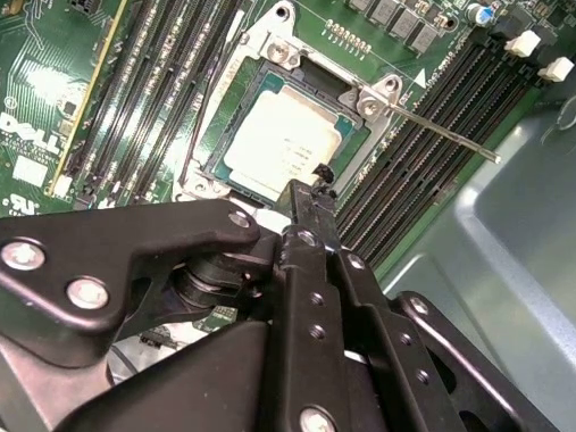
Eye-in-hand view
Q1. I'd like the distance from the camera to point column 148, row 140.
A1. about 199 millimeters

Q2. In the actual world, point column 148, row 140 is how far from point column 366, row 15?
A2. about 106 millimeters

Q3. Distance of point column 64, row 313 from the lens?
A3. about 62 millimeters

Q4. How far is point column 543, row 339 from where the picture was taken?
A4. about 159 millimeters

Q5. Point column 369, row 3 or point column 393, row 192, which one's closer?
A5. point column 369, row 3

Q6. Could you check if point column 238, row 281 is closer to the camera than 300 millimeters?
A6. yep

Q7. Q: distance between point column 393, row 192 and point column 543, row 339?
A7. about 94 millimeters

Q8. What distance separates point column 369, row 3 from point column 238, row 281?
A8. about 129 millimeters

